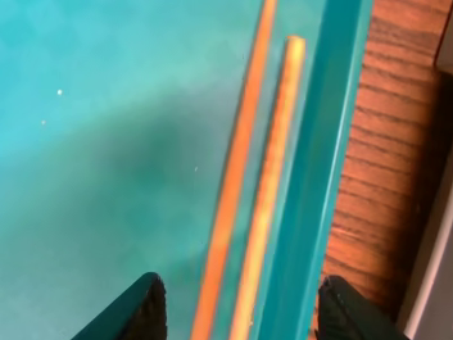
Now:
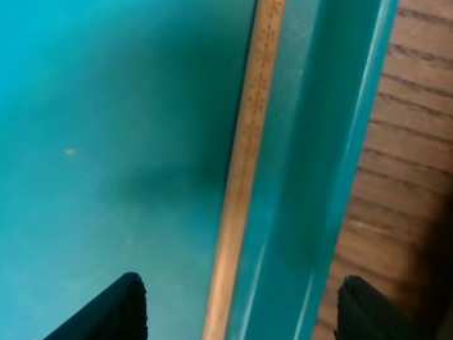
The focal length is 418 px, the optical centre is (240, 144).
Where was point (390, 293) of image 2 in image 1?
[364, 285]
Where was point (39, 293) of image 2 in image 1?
[97, 291]
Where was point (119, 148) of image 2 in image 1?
[170, 174]
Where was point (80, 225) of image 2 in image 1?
[135, 233]
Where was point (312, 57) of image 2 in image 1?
[304, 112]
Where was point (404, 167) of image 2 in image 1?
[367, 188]
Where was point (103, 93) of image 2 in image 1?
[160, 134]
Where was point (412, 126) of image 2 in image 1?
[370, 159]
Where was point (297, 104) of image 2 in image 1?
[294, 144]
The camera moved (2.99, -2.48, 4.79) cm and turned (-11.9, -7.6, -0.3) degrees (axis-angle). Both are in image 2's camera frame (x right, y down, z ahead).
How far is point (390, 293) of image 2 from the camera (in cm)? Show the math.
In image 1: (364, 285)
Lens distortion: small
With the camera's turn undone = (364, 285) rotated by (11.9, 7.6, 0.3) degrees = (419, 198)
Parallax in y = 198 - 293 = -95 px
Pixels from centre = 198 - 144 = 54 px
Depth = (focal length * move down - pixels from centre * move ahead) / parallax = (418 * (-2.48) - 54 * 4.79) / (-95) = (-1036.64 - 258.66) / (-95) = -1295.3 / (-95) = 13.6 cm
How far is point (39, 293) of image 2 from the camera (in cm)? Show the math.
In image 1: (97, 291)
Lens distortion: small
With the camera's turn undone = (97, 291) rotated by (11.9, 7.6, 0.3) degrees = (161, 195)
Parallax in x = 161 - 39 = 122 px
Pixels from centre = 161 - 240 = -79 px
Depth = (focal length * move right - pixels from centre * move ahead) / parallax = (418 * 2.99 - (-79) * 4.79) / 122 = (1249.82 - (-378.41)) / 122 = 1628.23 / 122 = 13.3 cm
